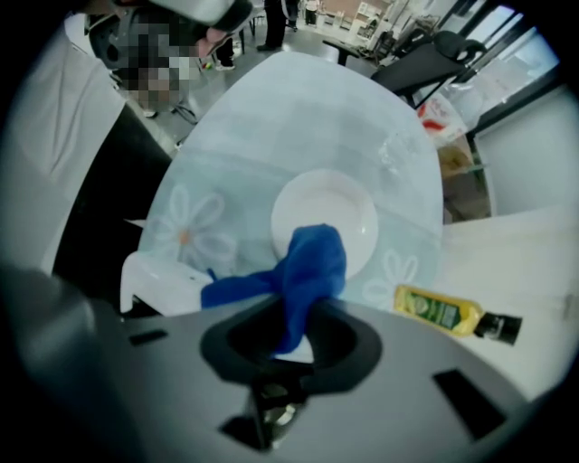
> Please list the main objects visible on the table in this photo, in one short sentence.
A white plate, a blue cloth and a yellow bottle with a black cap are visible on the table.
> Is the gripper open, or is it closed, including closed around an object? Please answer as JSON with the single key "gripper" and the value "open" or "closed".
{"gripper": "closed"}
> Need the farther of the spot at x=409, y=223 and the cloth at x=311, y=261 from the camera. Answer in JSON.
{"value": "spot at x=409, y=223"}
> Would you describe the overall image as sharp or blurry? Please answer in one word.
Blurry
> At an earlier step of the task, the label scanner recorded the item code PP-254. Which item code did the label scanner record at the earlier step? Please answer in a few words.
Item code PP-254
